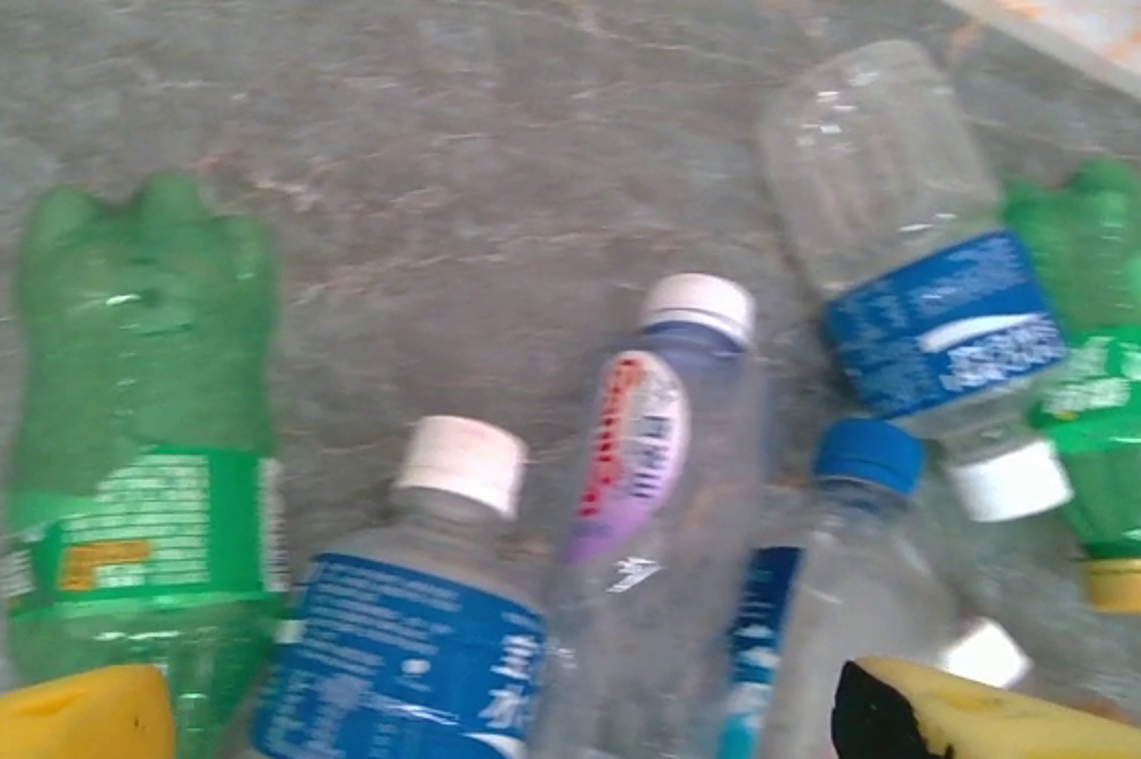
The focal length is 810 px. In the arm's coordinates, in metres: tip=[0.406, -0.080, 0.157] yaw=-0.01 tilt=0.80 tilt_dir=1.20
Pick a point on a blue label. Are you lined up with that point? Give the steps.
Blue label: pixel (403, 690)
Going straight down, the gripper lands at: (371, 676)
Offset right in the picture ≈ 0.007 m
Offset up in the picture ≈ -0.003 m
Picture right, in the arm's axes = (cos(yaw), sin(yaw)) = (cos(-0.01), sin(-0.01)) = (1.000, -0.010)
Picture up, in the arm's axes = (-sin(yaw), cos(yaw)) = (0.010, 1.000)
Move = offset right * picture right + offset up * picture up = 0.007 * (1.000, -0.010) + (-0.003) * (0.010, 1.000) = (0.007, -0.003) m
New position = tip + move = (0.406, -0.080) + (0.007, -0.003) = (0.413, -0.083) m
Distance to move = sqrt(0.007^2 + (-0.003)^2) = 0.008 m
Lined up (within 0.02 m)? 0.008 < 0.02, so yes
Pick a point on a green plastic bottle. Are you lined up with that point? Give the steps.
Green plastic bottle: pixel (143, 517)
Going straight down, the gripper lands at: (371, 676)
Offset right in the picture ≈ -0.047 m
Offset up in the picture ≈ 0.032 m
Picture right, in the arm's axes = (cos(yaw), sin(yaw)) = (cos(-0.01), sin(-0.01)) = (1.000, -0.010)
Picture up, in the arm's axes = (-sin(yaw), cos(yaw)) = (0.010, 1.000)
Move = offset right * picture right + offset up * picture up = -0.047 * (1.000, -0.010) + 0.032 * (0.010, 1.000) = (-0.047, 0.032) m
New position = tip + move = (0.406, -0.080) + (-0.047, 0.032) = (0.359, -0.048) m
Distance to move = sqrt((-0.047)^2 + 0.032^2) = 0.057 m
Lined up (within 0.02 m)? 0.057 >= 0.02, so no
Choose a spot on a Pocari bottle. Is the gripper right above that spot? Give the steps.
Pocari bottle: pixel (941, 327)
Going straight down, the gripper lands at: (371, 676)
Offset right in the picture ≈ 0.176 m
Offset up in the picture ≈ 0.099 m
Picture right, in the arm's axes = (cos(yaw), sin(yaw)) = (cos(-0.01), sin(-0.01)) = (1.000, -0.010)
Picture up, in the arm's axes = (-sin(yaw), cos(yaw)) = (0.010, 1.000)
Move = offset right * picture right + offset up * picture up = 0.176 * (1.000, -0.010) + 0.099 * (0.010, 1.000) = (0.177, 0.097) m
New position = tip + move = (0.406, -0.080) + (0.177, 0.097) = (0.583, 0.017) m
Distance to move = sqrt(0.177^2 + 0.097^2) = 0.202 m
Lined up (within 0.02 m)? 0.202 >= 0.02, so no
